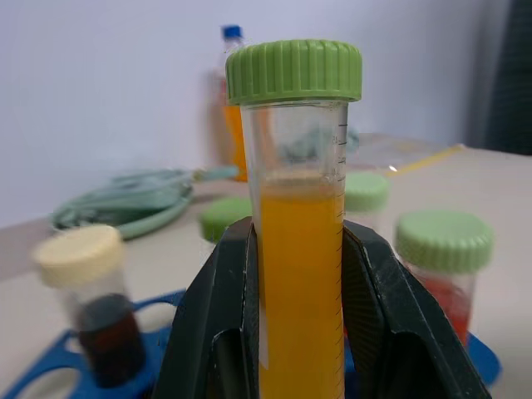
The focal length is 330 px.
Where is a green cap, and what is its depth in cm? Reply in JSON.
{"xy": [283, 70], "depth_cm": 6.7}
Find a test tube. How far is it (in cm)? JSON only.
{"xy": [293, 87], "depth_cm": 6.8}
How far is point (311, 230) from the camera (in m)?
0.079
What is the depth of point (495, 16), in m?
0.916
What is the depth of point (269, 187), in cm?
8.0
